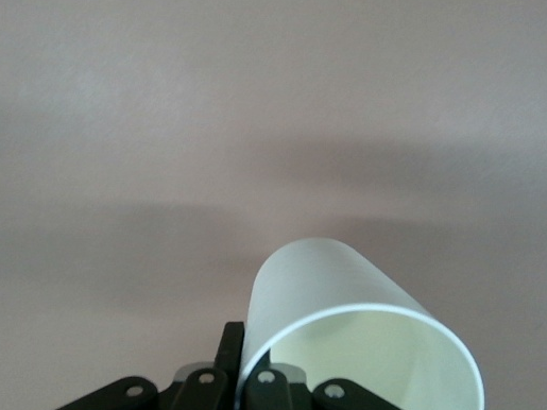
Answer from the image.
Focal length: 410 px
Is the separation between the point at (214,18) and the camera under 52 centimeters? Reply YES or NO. YES.
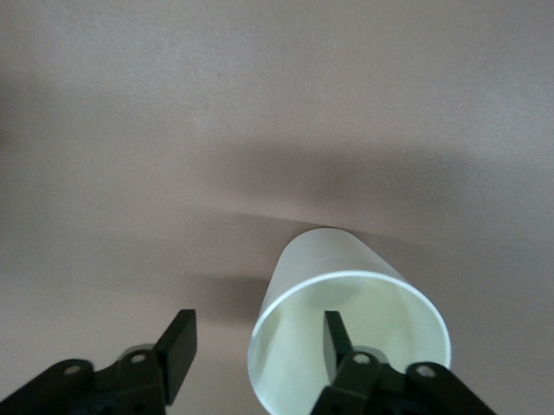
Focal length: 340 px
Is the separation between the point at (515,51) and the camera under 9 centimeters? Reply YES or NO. NO.
